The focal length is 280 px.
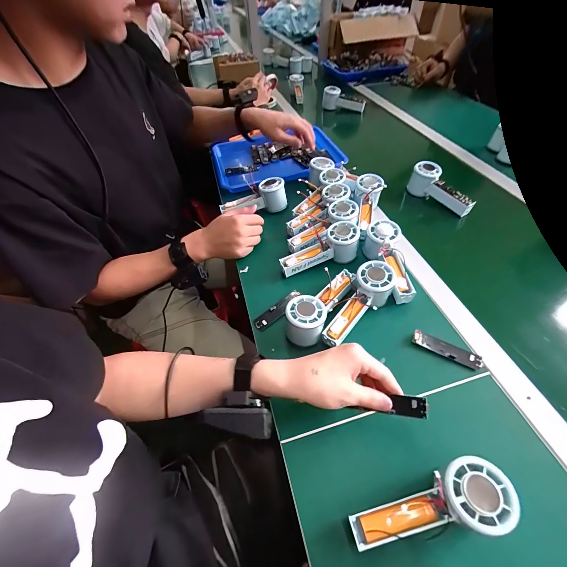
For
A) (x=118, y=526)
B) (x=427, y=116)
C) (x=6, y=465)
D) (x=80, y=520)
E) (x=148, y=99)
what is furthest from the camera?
(x=427, y=116)

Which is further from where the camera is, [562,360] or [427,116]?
[427,116]

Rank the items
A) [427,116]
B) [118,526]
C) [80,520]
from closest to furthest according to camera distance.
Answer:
[80,520], [118,526], [427,116]

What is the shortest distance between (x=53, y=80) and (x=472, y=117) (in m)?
1.48

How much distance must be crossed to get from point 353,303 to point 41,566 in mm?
397

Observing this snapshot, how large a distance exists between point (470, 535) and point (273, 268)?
17.60 inches

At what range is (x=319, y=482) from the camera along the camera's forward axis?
0.32 metres

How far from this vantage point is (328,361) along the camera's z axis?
0.31 m

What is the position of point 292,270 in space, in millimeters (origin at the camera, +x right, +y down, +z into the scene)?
(15, -24, 500)

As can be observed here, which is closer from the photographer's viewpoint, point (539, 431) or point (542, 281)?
point (539, 431)

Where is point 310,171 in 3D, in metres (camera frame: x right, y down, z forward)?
(0.065, -0.272, 0.673)

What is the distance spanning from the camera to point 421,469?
12.32 inches

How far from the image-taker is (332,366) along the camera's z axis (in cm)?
30.7

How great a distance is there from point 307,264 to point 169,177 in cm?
44.2

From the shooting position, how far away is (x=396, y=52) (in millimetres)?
1368

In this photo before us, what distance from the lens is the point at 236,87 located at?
41.18 inches

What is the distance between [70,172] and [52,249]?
12.3 cm

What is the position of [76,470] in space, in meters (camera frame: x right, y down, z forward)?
(-0.182, 0.164, 0.245)

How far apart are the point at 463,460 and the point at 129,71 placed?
0.83 metres

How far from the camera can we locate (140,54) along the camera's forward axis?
600 mm

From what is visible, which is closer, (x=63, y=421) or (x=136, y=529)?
(x=63, y=421)

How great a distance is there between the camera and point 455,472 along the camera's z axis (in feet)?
0.88

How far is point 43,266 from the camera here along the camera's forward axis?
0.45m
